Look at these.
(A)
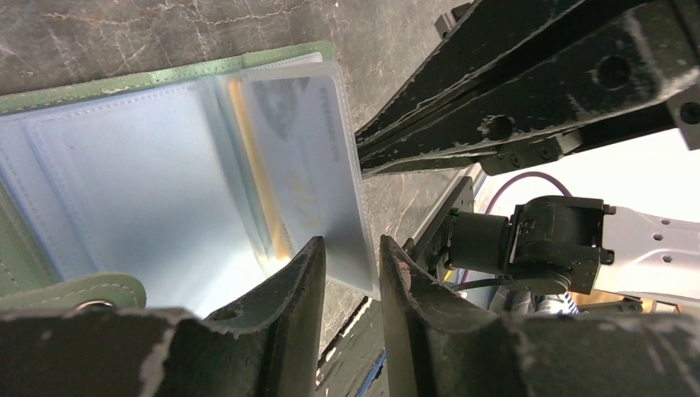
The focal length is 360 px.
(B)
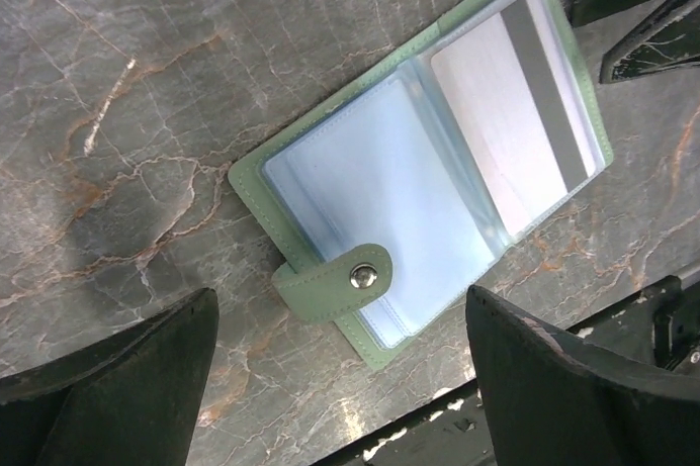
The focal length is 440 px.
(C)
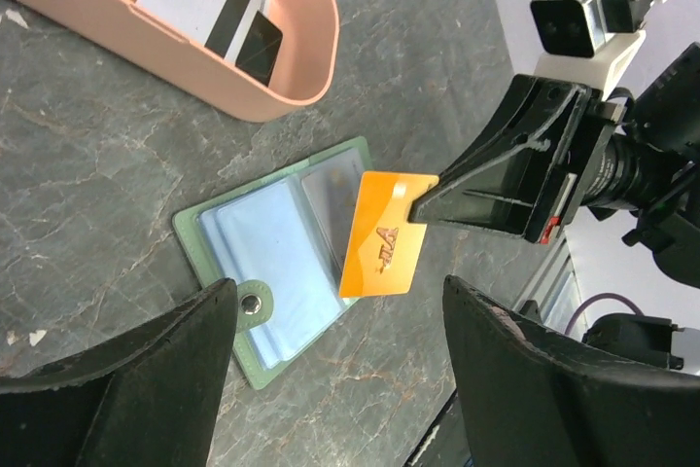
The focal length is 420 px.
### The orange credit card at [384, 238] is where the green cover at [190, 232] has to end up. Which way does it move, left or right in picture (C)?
right

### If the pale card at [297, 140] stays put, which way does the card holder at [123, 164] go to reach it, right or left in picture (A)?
right

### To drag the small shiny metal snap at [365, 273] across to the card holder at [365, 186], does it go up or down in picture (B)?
up

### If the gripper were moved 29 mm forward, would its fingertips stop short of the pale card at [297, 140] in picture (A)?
no

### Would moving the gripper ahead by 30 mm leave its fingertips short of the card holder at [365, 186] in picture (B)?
yes

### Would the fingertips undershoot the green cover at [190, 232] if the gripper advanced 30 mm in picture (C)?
yes

